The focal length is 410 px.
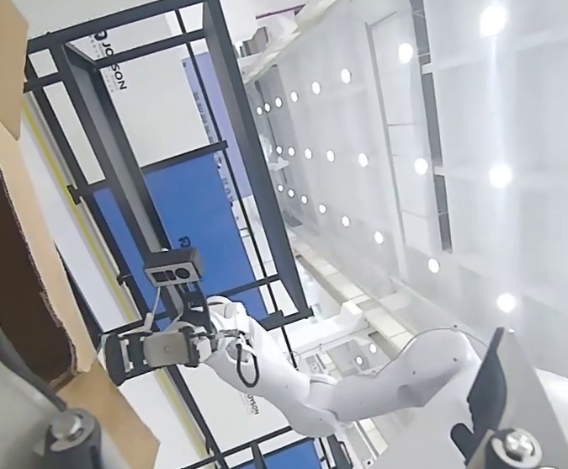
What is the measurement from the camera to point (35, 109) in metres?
2.650

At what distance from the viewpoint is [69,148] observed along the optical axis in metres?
2.747

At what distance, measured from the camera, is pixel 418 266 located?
581.2cm

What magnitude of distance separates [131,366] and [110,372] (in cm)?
2.8

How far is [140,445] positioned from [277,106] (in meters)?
7.672

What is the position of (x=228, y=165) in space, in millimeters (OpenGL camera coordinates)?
(-396, 482, -3044)

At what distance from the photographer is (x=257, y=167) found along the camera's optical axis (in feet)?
3.543

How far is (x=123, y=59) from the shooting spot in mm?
1249

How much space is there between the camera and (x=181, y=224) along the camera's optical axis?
3.078 metres

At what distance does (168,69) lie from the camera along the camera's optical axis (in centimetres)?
287.4

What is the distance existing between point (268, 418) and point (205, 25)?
3405 millimetres

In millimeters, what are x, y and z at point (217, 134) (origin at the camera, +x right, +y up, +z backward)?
(-464, 687, -3015)

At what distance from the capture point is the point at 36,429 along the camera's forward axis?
76mm

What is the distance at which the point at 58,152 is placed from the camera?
9.050ft

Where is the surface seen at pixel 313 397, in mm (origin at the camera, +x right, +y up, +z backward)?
(50, -279, -660)

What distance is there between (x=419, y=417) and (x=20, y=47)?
1.984 ft
